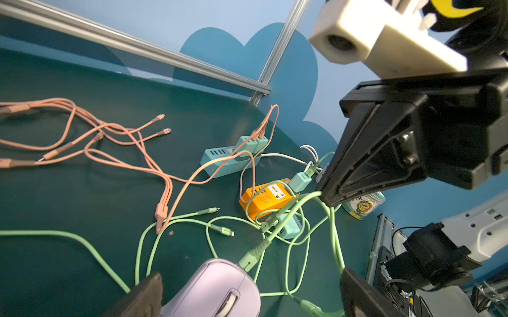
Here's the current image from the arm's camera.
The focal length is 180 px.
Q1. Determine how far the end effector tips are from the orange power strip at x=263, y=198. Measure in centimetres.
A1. 22.4 cm.

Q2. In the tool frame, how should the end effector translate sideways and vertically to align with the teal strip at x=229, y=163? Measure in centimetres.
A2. Left: 4.1 cm, down: 5.6 cm.

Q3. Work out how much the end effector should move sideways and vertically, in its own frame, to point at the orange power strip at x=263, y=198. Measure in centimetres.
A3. Right: 2.4 cm, down: 9.7 cm.

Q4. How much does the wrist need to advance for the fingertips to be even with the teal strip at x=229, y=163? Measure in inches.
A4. 9.8 in.

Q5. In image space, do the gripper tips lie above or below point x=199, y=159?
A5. Below.

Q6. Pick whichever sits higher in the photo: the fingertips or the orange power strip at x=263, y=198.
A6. The orange power strip at x=263, y=198.

